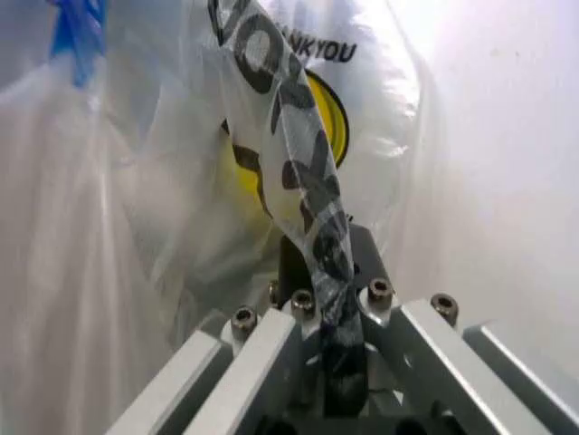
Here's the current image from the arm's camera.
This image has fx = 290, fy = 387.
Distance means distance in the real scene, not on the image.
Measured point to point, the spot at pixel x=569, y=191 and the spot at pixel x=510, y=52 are thirteen centimetres apart.
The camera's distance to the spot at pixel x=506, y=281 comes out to thirty-six centimetres.
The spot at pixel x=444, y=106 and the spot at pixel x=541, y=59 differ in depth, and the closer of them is the spot at pixel x=541, y=59.
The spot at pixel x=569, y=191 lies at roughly thirty-one centimetres from the camera.
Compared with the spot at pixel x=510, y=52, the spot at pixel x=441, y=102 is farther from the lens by five centimetres.
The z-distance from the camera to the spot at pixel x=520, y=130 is thirty-one centimetres.
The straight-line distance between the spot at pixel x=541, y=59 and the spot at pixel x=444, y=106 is nine centimetres.
